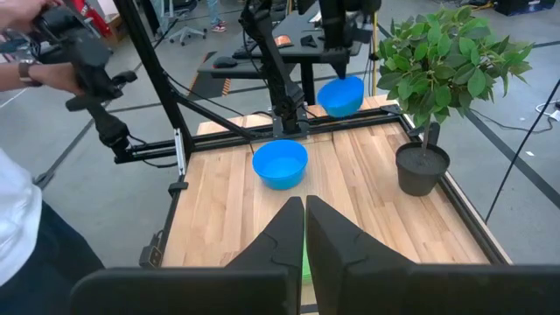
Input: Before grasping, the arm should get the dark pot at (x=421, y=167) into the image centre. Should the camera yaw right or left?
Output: Right
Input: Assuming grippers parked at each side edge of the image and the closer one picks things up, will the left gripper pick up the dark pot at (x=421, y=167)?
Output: No
